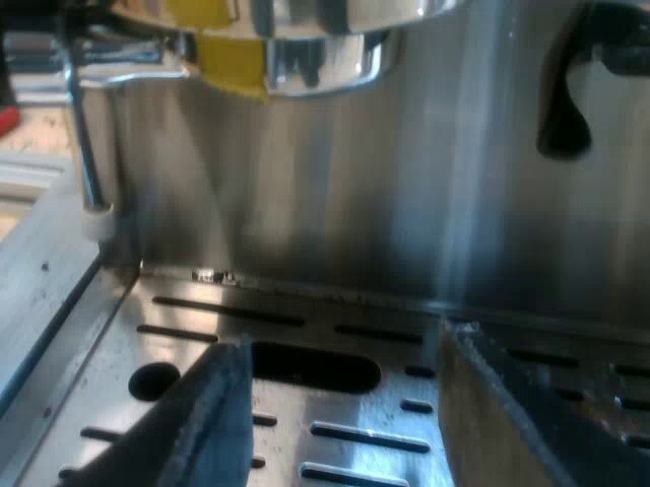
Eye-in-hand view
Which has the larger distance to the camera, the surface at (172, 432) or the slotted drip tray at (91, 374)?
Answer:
the slotted drip tray at (91, 374)
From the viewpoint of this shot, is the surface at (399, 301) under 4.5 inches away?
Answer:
no
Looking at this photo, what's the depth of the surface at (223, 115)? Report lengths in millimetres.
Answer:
229 millimetres
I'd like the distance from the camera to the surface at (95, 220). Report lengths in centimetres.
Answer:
25.6 centimetres
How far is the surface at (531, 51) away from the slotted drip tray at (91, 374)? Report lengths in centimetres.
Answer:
19.6 centimetres
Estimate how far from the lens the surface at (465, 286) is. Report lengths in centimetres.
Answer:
26.0 centimetres
